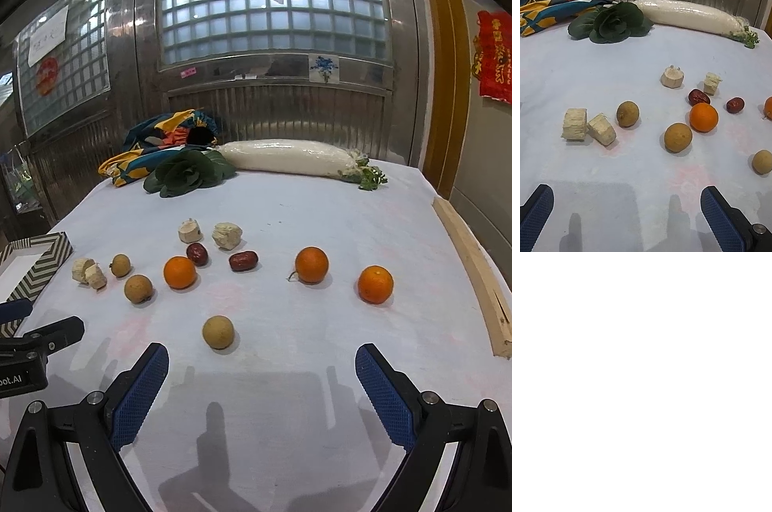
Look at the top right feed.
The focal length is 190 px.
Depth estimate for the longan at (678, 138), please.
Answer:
17.0 centimeters
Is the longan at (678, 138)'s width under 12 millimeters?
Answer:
nope
